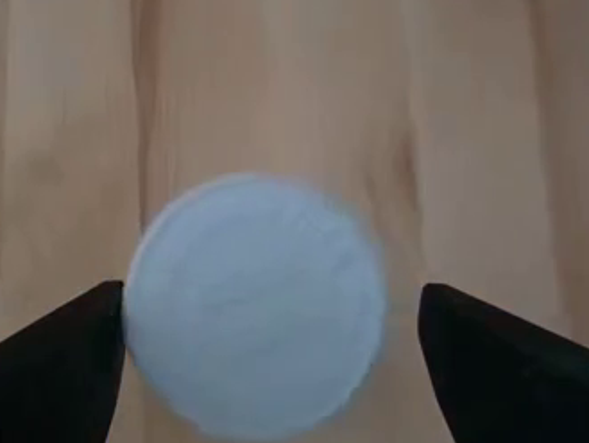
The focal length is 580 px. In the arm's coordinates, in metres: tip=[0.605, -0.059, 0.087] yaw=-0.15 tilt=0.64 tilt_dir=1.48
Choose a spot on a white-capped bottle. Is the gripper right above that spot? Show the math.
White-capped bottle: at (256, 330)
Spot straight below the gripper: (284, 314)
Offset right in the image ≈ -0.004 m
Offset up in the image ≈ -0.004 m
Image right, in the arm's axes = (cos(yaw), sin(yaw)) = (cos(-0.15), sin(-0.15)) = (0.989, -0.149)
Image up, in the arm's axes = (-sin(yaw), cos(yaw)) = (0.149, 0.989)
Move = offset right × image right + offset up × image up = -0.004 × (0.989, -0.149) + (-0.004) × (0.149, 0.989) = (-0.005, -0.003) m
Target = tip + move = (0.605, -0.059) + (-0.005, -0.003) = (0.600, -0.062) m
Length of the move = √((-0.005)² + (-0.003)²) = 0.006 m
Lined up (within 0.02 m)? 0.006 < 0.02, so yes
